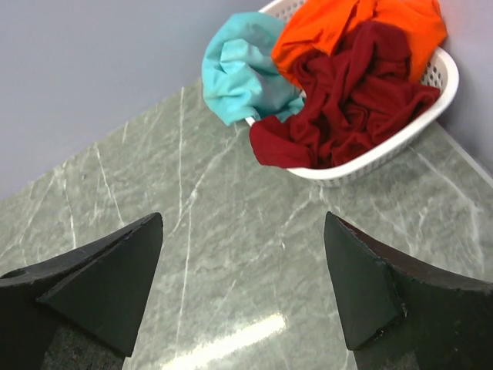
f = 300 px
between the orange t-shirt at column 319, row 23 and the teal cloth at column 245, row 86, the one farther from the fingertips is the orange t-shirt.
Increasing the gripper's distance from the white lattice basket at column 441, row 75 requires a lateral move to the left.
